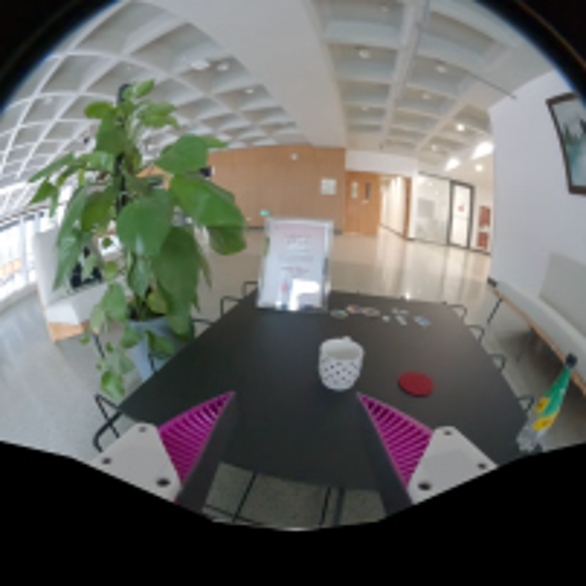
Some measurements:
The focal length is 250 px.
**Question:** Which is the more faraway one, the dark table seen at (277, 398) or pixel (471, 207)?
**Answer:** I'd go with pixel (471, 207).

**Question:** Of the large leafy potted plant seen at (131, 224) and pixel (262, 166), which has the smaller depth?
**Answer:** The large leafy potted plant seen at (131, 224) is the nearer one.

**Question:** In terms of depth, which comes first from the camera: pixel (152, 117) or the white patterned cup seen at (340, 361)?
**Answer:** Pretty sure it's the white patterned cup seen at (340, 361).

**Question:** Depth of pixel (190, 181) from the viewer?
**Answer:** It's 62.7 centimetres away.

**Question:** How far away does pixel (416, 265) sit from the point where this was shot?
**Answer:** 422.8 centimetres.

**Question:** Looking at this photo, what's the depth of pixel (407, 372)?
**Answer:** Close to 54.6 centimetres.

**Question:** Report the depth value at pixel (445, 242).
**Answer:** Pixel (445, 242) sits about 628.2 centimetres away.

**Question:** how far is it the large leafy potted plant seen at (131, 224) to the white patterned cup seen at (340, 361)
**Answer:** About 56.6 centimetres apart.

